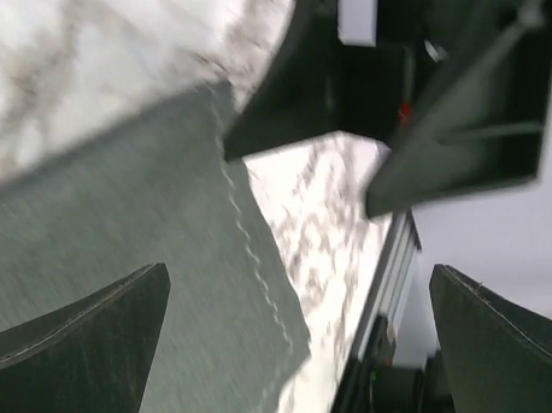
By how much, and which way, is the stitched grey cloth located at column 144, row 195 off to the side of the gripper? Answer in metres.
0.10 m to the left, roughly.
How far should I advance the hand so its fingertips are level with the stitched grey cloth located at column 144, row 195? Answer in metres.
0.11 m.
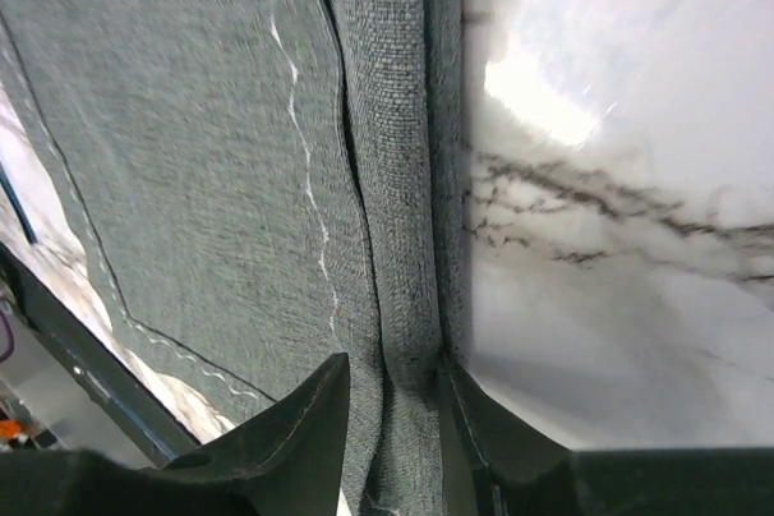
By how much, and which way, is the grey cloth located at column 253, row 252 off to the side of the gripper? Answer in metres.
0.05 m to the left, roughly.
How far should I advance the hand so its fingertips are level with the grey cloth located at column 253, row 252? Answer in metres.
0.05 m.
